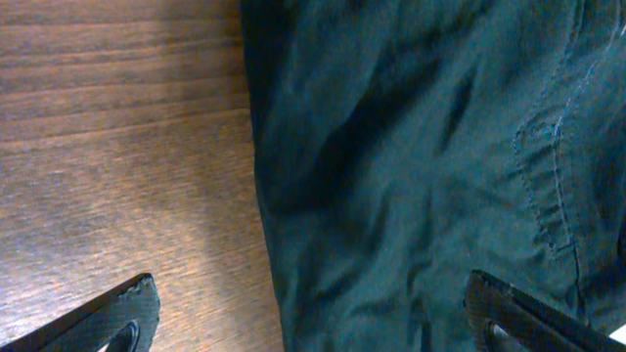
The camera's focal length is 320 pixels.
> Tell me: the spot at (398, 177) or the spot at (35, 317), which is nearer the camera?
The spot at (35, 317).
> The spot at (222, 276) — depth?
13.4 cm.
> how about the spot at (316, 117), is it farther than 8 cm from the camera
Yes.
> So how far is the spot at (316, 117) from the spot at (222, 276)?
7.8 cm.
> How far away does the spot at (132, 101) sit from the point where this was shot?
10.9 cm.
